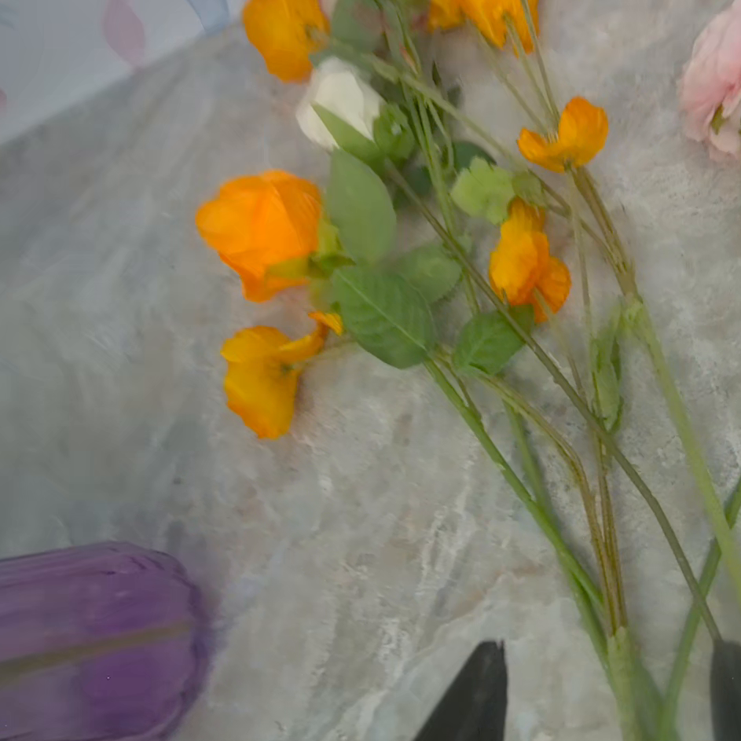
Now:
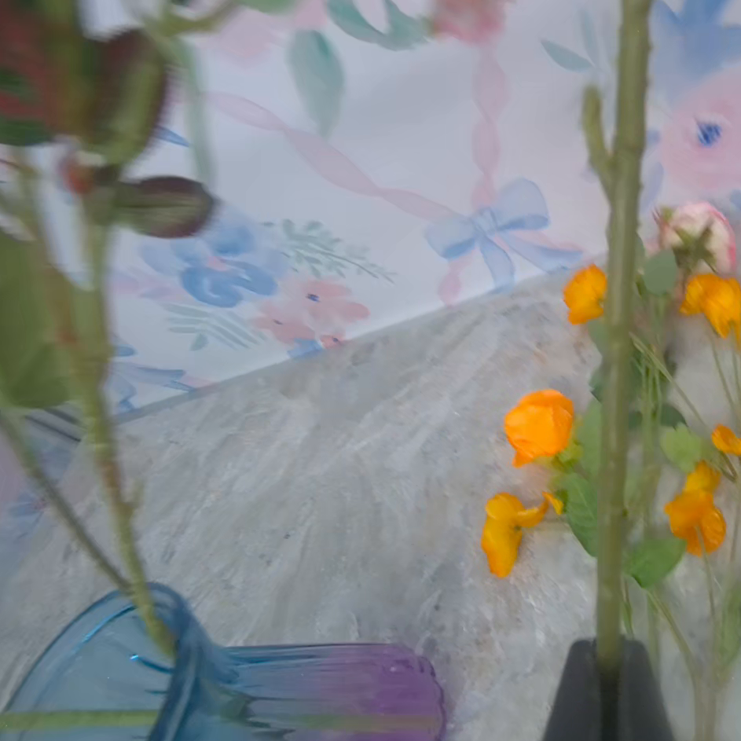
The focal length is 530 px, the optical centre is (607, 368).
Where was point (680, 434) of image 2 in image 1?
[479, 173]
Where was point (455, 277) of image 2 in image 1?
[125, 11]
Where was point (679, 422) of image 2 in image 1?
[477, 159]
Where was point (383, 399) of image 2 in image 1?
[54, 218]
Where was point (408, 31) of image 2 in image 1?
out of view
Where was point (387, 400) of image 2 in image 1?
[58, 218]
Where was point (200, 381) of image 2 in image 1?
out of view
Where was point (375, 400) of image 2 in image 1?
[40, 222]
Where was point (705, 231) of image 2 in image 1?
out of view
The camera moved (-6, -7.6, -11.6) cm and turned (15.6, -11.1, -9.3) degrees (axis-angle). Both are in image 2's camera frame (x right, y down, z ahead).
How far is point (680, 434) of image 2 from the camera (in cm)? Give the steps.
Match in image 1: (479, 173)
Lens distortion: small, but non-square pixels can throw off triangulation
Depth by eye ~ 44.0 cm
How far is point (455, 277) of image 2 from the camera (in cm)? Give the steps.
Match in image 1: (125, 11)
Lens distortion: small, but non-square pixels can throw off triangulation
Depth by eye ~ 64.0 cm
